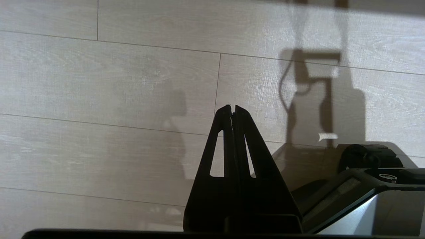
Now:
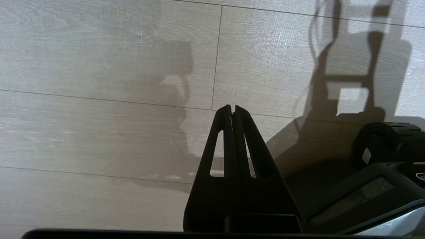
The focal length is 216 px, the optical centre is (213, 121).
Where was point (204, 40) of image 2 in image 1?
[206, 79]
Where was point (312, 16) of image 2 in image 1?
[289, 60]
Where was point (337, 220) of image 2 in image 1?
[320, 216]
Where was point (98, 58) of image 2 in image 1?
[121, 92]
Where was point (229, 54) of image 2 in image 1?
[226, 89]
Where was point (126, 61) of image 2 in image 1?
[143, 94]
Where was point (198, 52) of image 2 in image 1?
[201, 87]
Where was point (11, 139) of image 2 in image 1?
[34, 162]
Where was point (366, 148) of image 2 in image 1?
[347, 167]
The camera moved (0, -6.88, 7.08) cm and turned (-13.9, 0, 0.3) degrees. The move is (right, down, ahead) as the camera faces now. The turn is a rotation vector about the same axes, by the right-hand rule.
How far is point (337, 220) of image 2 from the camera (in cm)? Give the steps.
Match in image 1: (320, 216)
Lens distortion: small
Corrected for the turn = (320, 216) rotated by (13.9, 0, -0.3) degrees = (313, 158)
Parallax in y = 158 − 220 = -62 px
Pixels from centre = 158 − 121 = 37 px
Depth = (focal length × move down − pixels from centre × move ahead) ÷ parallax = (216 × (-6.88) − 37 × 7.08) ÷ (-62) = (-1486.08 − 261.96) ÷ (-62) = -1748.04 ÷ (-62) = 28.2 cm
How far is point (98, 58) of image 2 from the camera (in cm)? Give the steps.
Match in image 1: (121, 92)
Lens distortion: small
Corrected for the turn = (121, 92) rotated by (13.9, 0, -0.3) degrees = (115, 36)
Parallax in y = 36 − 58 = -22 px
Pixels from centre = 36 − 121 = -85 px
Depth = (focal length × move down − pixels from centre × move ahead) ÷ parallax = (216 × (-6.88) − (-85) × 7.08) ÷ (-22) = (-1486.08 − (-601.8)) ÷ (-22) = -884.28 ÷ (-22) = 40.2 cm
